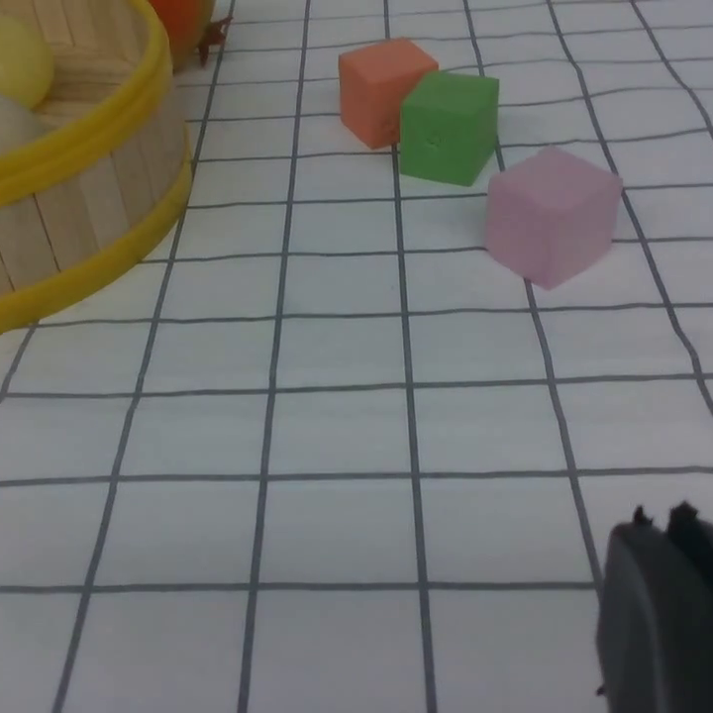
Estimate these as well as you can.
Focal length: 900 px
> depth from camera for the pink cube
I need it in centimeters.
It's roughly 33.4 cm from the lens.
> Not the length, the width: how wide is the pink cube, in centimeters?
About 5.4 cm.
